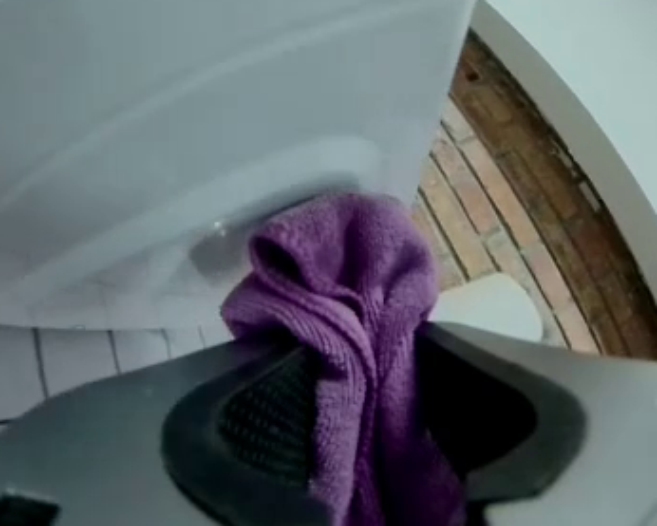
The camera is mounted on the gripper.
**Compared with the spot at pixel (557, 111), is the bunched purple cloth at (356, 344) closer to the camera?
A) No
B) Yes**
B)

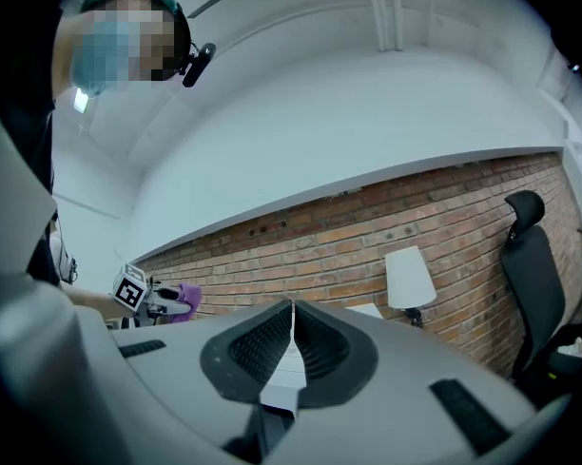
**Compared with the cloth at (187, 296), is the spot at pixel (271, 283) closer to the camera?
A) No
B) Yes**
A)

